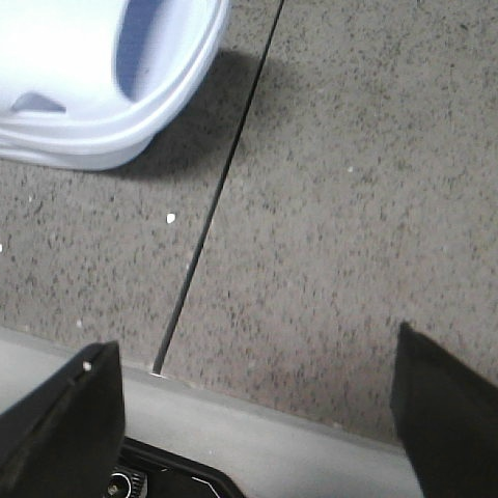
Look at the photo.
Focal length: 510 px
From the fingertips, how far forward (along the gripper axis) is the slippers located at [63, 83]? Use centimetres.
16.1 cm from the fingertips.
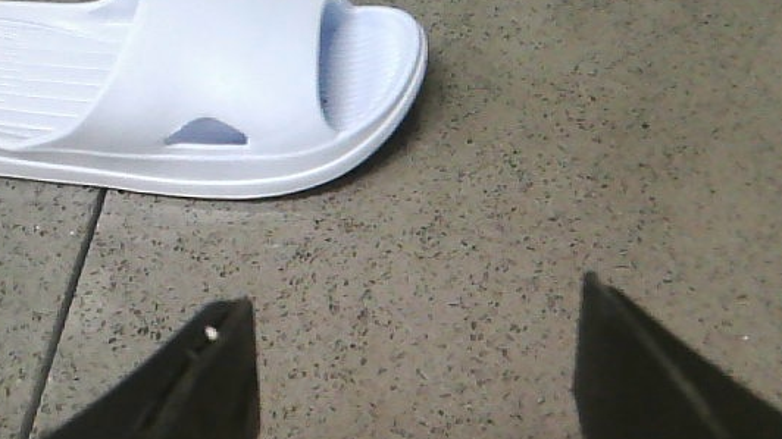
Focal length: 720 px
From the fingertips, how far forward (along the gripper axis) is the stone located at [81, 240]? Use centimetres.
16.0 cm from the fingertips.
